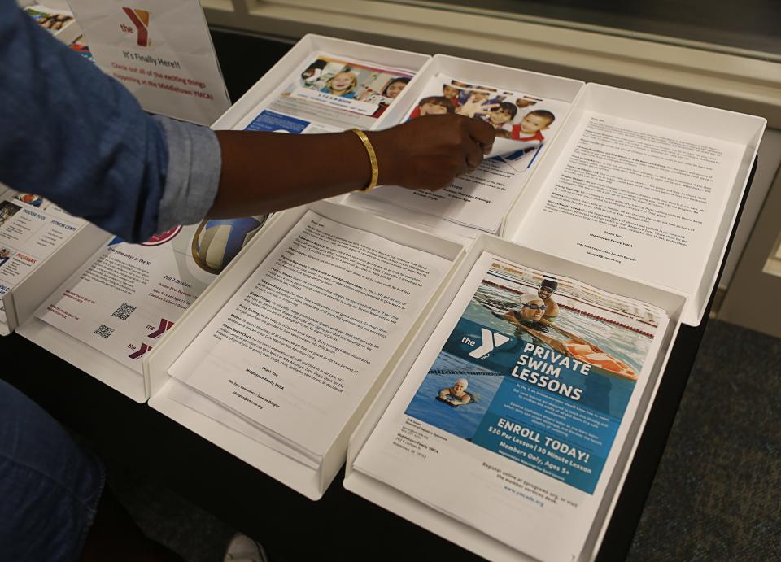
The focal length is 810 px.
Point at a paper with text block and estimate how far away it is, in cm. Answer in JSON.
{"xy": [312, 330], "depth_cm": 92.3}
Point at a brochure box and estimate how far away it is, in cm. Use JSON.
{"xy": [217, 302], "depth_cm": 95.0}
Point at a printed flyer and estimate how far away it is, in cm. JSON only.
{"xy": [143, 286], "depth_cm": 100.3}
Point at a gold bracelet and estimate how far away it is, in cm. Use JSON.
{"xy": [370, 159], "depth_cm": 94.0}
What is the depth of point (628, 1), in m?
1.256
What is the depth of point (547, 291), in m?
0.920
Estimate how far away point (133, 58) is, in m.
1.136
